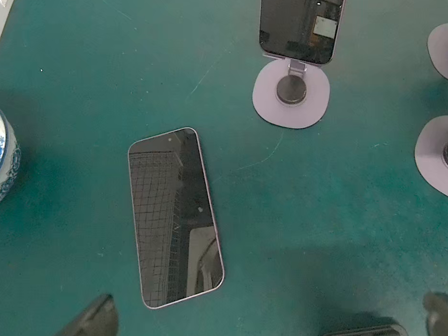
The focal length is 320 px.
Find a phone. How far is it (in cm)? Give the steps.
Pixel: (181, 269)
Endpoints: (159, 135), (185, 298)
Size in the image = √((185 - 159)² + (298 - 135)²) = 165 px
Actual size ≈ 14.8 cm
Distance = focal length × actual size / size in the image = 320 × 14.8 / 165 = 28.7 cm
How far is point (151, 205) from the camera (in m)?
0.299
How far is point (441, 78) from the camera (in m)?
0.351
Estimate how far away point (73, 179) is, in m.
0.320
